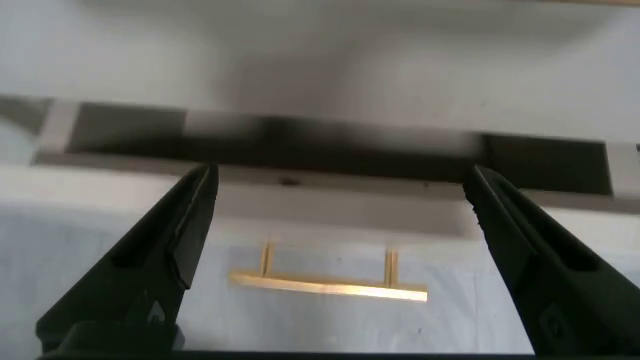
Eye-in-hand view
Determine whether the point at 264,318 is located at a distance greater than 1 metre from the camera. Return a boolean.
false
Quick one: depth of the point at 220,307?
about 0.64 metres
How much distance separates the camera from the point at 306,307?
about 0.63 metres
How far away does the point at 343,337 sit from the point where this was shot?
about 0.62 metres
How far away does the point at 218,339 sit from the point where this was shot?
about 0.62 metres
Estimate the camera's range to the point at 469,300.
about 0.64 metres
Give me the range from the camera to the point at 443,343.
about 0.61 metres
